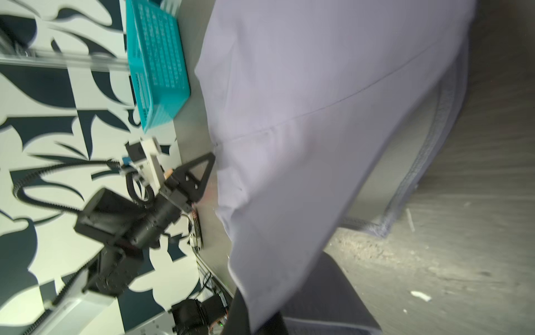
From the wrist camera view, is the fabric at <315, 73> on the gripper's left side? No.
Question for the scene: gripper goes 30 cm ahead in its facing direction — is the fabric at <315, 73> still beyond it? No.
